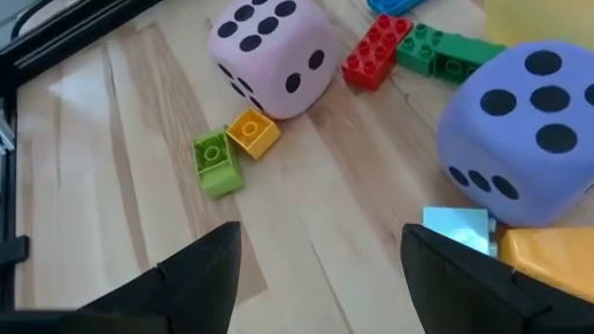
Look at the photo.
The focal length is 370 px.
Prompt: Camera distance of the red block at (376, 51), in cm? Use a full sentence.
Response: Measured from the camera, the red block at (376, 51) is 31.4 cm away.

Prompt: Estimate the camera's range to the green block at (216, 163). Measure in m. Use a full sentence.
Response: From where the picture was taken, the green block at (216, 163) is about 0.314 m away.

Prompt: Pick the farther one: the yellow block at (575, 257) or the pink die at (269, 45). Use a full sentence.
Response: When the yellow block at (575, 257) and the pink die at (269, 45) are compared by camera distance, the farther is the pink die.

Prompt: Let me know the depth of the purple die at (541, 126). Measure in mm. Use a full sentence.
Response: In camera coordinates, the purple die at (541, 126) has a depth of 187 mm.

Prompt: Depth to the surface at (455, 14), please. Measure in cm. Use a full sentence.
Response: Measured from the camera, the surface at (455, 14) is 33.4 cm away.

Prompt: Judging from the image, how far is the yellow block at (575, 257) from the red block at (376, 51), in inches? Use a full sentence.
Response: The segment joining the yellow block at (575, 257) and the red block at (376, 51) has a length of 7.9 in.

